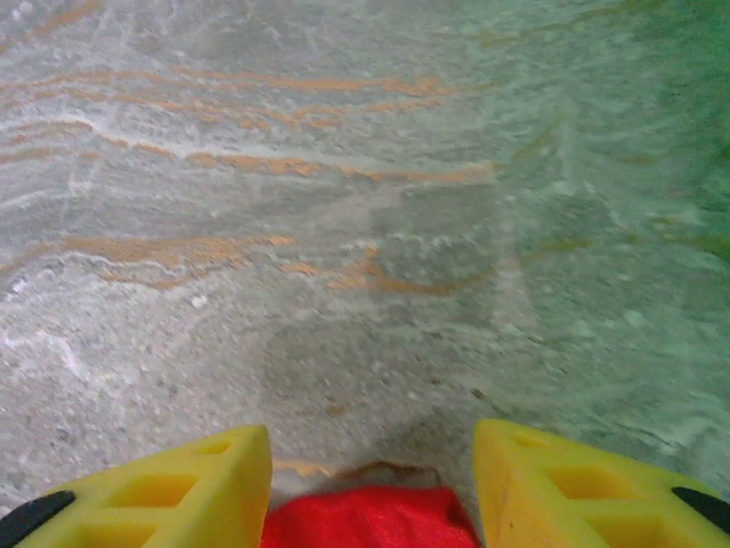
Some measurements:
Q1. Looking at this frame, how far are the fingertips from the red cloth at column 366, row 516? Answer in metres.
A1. 0.020 m

